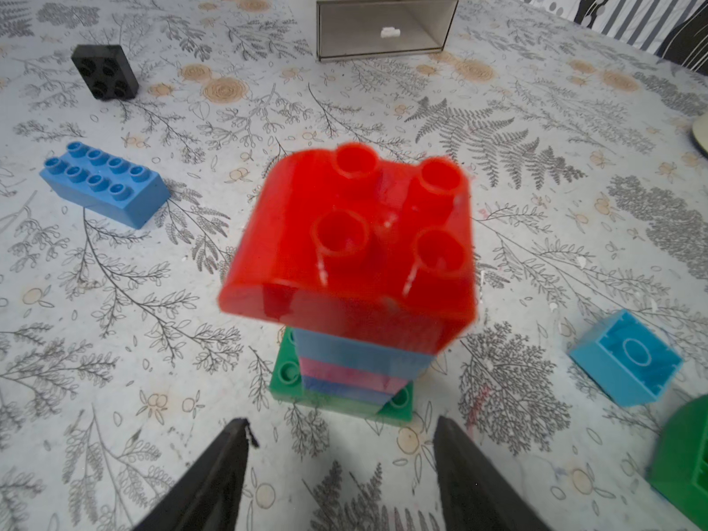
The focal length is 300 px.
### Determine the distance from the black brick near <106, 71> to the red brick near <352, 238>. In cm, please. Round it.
30

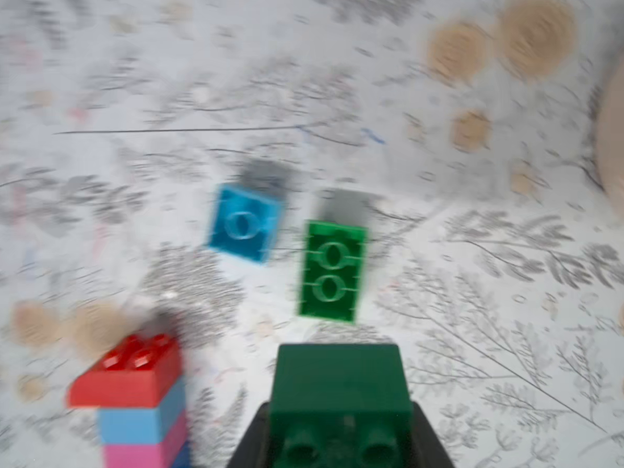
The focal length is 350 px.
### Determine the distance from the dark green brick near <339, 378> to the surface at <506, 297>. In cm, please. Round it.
15

